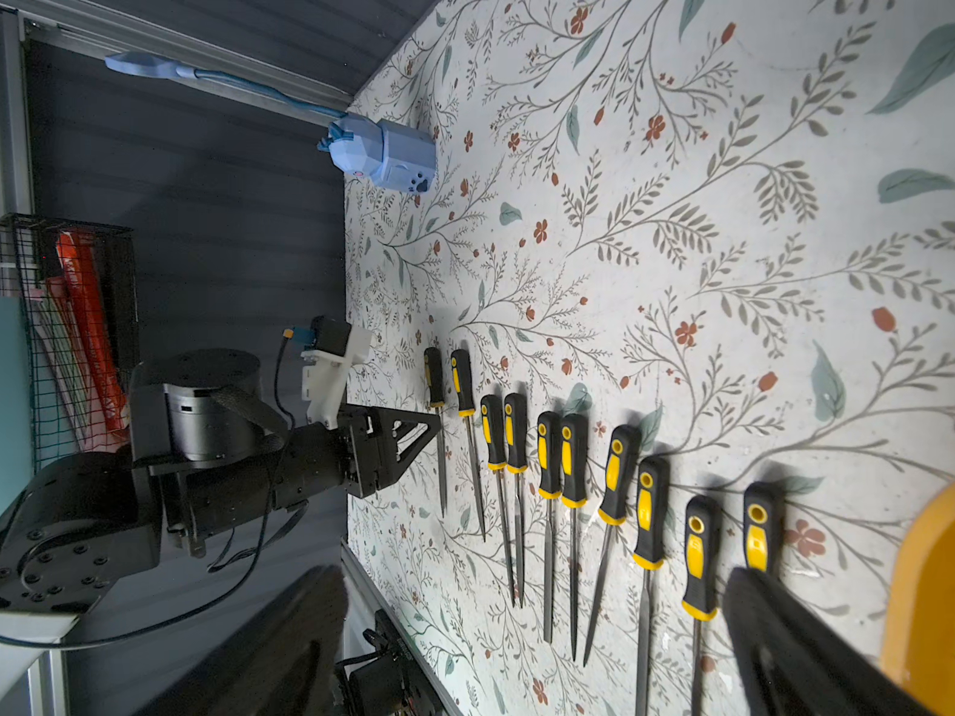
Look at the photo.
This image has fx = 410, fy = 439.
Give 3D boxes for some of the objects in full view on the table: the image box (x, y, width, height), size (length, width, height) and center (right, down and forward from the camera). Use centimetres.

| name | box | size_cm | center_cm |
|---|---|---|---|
| black yellow handled file | [599, 425, 42, 101] | [6.2, 1.5, 1.5] | [9.2, 6.9, 24.8] |
| black yellow handled file | [561, 414, 27, 95] | [6.1, 1.4, 1.5] | [7.0, 6.8, 28.3] |
| black yellow handled file | [537, 411, 26, 89] | [6.2, 1.3, 1.6] | [5.7, 6.8, 30.4] |

